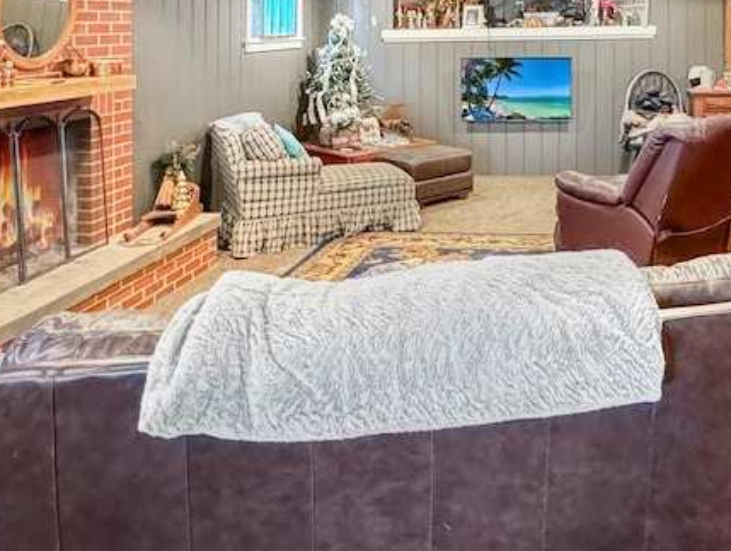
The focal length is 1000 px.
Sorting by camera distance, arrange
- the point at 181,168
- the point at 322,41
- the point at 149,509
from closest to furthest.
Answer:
the point at 149,509 → the point at 181,168 → the point at 322,41

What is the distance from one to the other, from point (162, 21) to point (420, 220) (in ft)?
7.35

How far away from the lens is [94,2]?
5.09m

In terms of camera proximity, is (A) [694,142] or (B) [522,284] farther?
(A) [694,142]

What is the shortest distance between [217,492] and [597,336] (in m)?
0.75

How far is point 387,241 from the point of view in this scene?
21.5 ft

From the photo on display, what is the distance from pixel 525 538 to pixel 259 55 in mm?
6221

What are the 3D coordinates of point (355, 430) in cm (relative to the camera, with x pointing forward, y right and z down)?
(180, -2, 28)

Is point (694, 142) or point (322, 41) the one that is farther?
point (322, 41)

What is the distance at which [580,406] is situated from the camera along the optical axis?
1.86 metres

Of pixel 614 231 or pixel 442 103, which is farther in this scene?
pixel 442 103

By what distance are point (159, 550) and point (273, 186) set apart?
4.59m

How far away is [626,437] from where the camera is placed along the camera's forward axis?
1945 mm

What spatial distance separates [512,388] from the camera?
182 cm

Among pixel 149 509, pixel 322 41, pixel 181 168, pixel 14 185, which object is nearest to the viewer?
pixel 149 509

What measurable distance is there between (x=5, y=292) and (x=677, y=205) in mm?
2998

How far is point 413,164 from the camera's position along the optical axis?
24.5 feet

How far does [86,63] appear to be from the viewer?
4844 millimetres

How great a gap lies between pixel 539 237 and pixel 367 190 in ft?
3.93

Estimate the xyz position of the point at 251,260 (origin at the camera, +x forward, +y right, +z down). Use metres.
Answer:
(6.15, -0.70, -0.09)

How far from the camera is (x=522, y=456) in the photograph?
1.90m

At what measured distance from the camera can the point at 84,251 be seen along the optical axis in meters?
4.97

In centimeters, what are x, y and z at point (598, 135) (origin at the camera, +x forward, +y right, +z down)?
(908, 212, -127)
